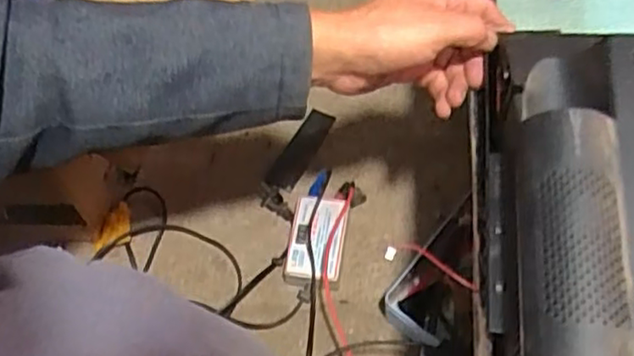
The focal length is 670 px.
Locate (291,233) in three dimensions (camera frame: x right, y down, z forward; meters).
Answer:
(-0.028, 0.059, 0.721)

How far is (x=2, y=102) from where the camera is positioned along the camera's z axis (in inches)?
15.82

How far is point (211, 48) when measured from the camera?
1.403 feet

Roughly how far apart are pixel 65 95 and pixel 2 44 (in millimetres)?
44

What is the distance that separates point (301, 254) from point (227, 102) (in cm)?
30.3

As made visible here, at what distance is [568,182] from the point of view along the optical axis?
0.342 metres

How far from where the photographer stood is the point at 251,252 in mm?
742

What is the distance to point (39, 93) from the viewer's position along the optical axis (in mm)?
406

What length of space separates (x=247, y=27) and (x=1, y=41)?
0.473 feet

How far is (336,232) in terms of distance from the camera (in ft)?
2.355

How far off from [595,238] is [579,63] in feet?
0.427

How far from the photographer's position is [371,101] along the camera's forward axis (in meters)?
0.828

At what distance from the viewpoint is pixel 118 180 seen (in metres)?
0.766

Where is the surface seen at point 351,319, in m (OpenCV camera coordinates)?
(0.036, 0.150, 0.713)

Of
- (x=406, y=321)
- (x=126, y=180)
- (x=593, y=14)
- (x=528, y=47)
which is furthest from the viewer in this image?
(x=126, y=180)

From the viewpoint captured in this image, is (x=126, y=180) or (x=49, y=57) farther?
(x=126, y=180)

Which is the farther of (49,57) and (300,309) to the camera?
(300,309)

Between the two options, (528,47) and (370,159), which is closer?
(528,47)

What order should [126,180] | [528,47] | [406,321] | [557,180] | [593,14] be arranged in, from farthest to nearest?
[126,180] → [406,321] → [593,14] → [528,47] → [557,180]

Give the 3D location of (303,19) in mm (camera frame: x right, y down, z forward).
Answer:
(-8, -102, 434)

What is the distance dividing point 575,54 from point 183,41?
0.811ft

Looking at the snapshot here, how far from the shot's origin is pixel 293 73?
44.3 centimetres

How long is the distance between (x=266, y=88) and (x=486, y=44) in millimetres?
158
